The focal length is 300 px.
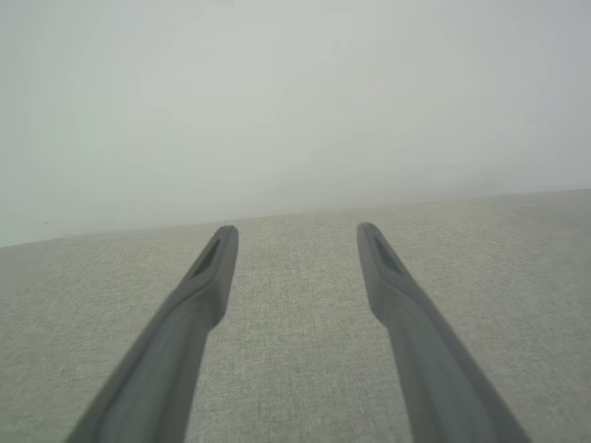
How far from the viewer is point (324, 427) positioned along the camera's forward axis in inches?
6.21

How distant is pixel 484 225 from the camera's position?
32.1 cm

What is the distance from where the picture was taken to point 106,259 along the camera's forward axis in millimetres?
321

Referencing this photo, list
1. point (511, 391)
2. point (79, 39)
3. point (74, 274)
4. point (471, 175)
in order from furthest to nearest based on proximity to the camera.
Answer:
1. point (471, 175)
2. point (79, 39)
3. point (74, 274)
4. point (511, 391)

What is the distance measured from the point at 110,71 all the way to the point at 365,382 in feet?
1.735

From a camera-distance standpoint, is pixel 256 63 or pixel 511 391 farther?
pixel 256 63

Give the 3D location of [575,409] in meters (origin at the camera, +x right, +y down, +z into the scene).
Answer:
(0.152, 0.103, 0.150)

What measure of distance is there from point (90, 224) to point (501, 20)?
79.8 centimetres

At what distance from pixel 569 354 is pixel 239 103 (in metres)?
0.488

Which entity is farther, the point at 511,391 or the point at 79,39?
the point at 79,39

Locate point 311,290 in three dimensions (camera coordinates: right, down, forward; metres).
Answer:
(0.014, 0.056, 0.248)

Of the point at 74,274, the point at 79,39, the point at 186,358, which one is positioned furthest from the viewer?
the point at 79,39

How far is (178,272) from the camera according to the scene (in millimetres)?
287

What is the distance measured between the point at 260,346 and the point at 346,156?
0.404 m

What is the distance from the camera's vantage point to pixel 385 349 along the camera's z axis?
7.62 inches

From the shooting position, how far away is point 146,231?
380 mm

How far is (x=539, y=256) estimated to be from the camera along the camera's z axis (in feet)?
0.861

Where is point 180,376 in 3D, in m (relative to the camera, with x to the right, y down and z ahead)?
(-0.025, 0.034, 0.069)

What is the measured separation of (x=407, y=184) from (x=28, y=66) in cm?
65.1

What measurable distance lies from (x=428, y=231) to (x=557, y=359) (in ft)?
0.534

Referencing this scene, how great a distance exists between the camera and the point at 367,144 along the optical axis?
527mm

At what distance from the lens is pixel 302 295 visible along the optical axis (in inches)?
9.61

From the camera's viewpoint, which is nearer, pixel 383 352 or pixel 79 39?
pixel 383 352
